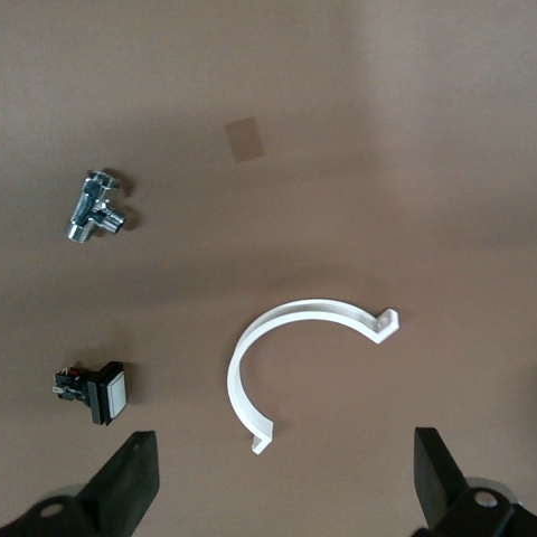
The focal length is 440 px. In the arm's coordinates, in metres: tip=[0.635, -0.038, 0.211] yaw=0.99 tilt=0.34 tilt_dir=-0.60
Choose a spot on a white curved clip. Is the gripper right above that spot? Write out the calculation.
White curved clip: pixel (260, 328)
Where the gripper would land: (304, 239)
Error right in the image ≈ -0.040 m
Error up in the image ≈ -0.074 m
Image right, in the arm's axes = (cos(yaw), sin(yaw)) = (cos(0.99), sin(0.99)) = (0.549, 0.836)
Image up, in the arm's axes = (-sin(yaw), cos(yaw)) = (-0.836, 0.549)
Move = error right · image right + error up · image up = -0.040 · (0.549, 0.836) + (-0.074) · (-0.836, 0.549) = (0.040, -0.074) m
Goal = tip + move = (0.635, -0.038) + (0.040, -0.074) = (0.675, -0.112) m
Length of the move = √(0.040² + (-0.074)²) = 0.084 m
Lined up (within 0.02 m)? 0.084 ≥ 0.02, so no
